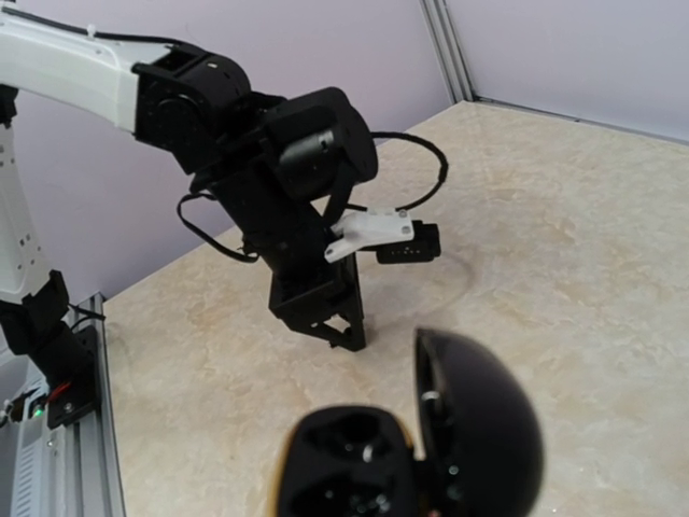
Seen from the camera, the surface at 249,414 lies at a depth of 485 millimetres.
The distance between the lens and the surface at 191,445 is 477 millimetres.
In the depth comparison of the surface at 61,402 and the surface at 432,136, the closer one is the surface at 61,402.
